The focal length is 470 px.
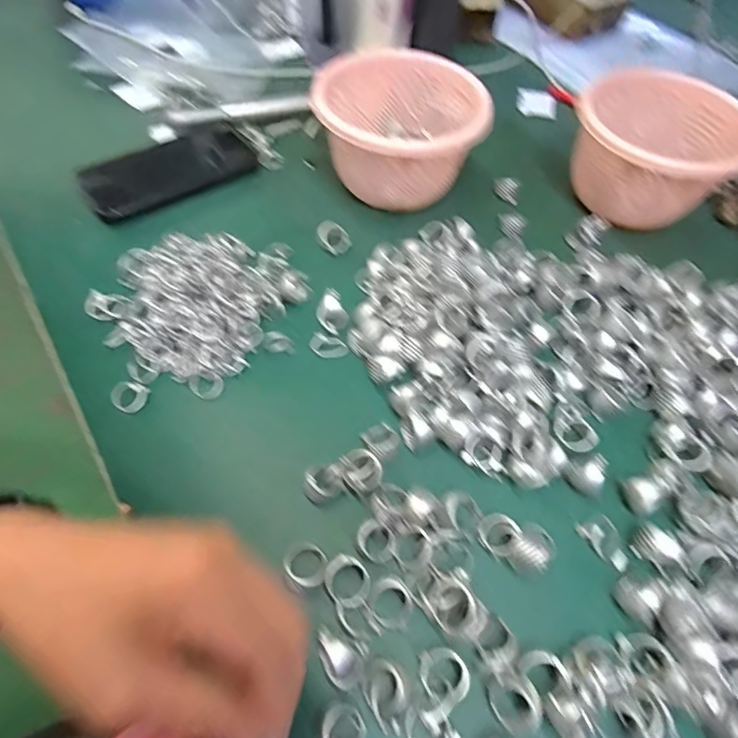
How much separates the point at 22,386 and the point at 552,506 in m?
1.452

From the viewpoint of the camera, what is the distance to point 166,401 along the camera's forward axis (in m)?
0.335

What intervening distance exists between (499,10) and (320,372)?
1.886 feet

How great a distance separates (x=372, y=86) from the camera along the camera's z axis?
1.495 feet

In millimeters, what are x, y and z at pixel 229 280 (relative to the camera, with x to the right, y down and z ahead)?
(-105, -67, 355)

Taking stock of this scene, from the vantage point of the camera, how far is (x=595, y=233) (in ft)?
1.405

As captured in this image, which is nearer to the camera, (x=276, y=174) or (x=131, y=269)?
(x=131, y=269)

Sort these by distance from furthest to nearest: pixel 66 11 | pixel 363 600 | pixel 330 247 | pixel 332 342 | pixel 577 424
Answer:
pixel 66 11
pixel 330 247
pixel 332 342
pixel 577 424
pixel 363 600

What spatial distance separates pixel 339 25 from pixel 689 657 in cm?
68.9

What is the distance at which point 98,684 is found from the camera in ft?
0.458

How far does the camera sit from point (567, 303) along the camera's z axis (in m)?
0.385

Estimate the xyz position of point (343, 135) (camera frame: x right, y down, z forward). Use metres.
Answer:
(-0.020, -0.184, 0.372)

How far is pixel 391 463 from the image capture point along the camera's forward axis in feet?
1.049

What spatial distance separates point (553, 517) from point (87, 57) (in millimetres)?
677

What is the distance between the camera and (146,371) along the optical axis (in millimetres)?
334

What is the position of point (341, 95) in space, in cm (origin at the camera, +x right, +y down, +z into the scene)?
(-2.7, -26.2, 45.2)

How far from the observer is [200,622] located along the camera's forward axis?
5.59 inches

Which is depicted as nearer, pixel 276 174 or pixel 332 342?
pixel 332 342

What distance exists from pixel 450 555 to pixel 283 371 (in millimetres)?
172

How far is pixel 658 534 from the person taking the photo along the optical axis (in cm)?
28.2

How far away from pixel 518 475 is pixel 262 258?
26.4cm

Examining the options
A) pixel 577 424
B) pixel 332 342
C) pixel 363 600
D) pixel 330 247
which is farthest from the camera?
pixel 330 247

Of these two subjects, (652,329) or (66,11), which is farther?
(66,11)
